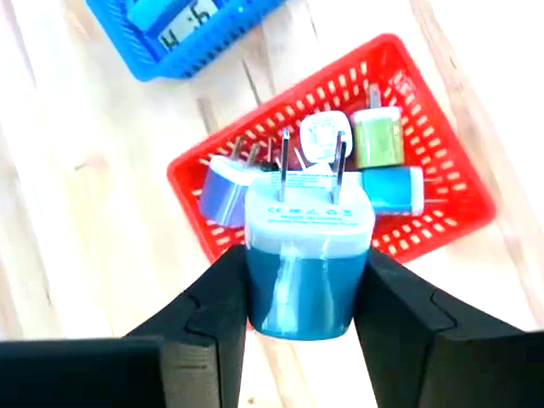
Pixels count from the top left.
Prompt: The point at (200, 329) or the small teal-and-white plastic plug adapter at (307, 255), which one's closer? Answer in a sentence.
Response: Checking the small teal-and-white plastic plug adapter at (307, 255) against the point at (200, 329), the one with less depth is the point at (200, 329).

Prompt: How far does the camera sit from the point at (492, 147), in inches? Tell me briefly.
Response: Measured from the camera, the point at (492, 147) is 9.3in away.

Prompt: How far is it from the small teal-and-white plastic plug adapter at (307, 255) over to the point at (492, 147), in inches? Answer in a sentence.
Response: The distance separating the small teal-and-white plastic plug adapter at (307, 255) and the point at (492, 147) is roughly 8.3in.

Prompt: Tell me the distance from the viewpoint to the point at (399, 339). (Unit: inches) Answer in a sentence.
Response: The distance between the lens and the point at (399, 339) is 2.8in.

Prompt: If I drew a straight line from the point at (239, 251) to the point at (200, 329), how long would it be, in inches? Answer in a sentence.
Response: The distance of the point at (239, 251) from the point at (200, 329) is about 1.6in.

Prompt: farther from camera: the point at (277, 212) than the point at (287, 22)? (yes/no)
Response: no

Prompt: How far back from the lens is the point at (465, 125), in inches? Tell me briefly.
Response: The camera is separated from the point at (465, 125) by 9.4in.

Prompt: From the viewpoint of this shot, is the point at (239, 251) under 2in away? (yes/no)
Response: no

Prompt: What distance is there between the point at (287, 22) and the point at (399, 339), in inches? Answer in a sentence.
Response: The point at (399, 339) lies at a distance from the point at (287, 22) of about 9.8in.

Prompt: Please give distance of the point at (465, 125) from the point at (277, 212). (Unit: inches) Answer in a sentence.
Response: The segment joining the point at (465, 125) and the point at (277, 212) has a length of 8.1in.

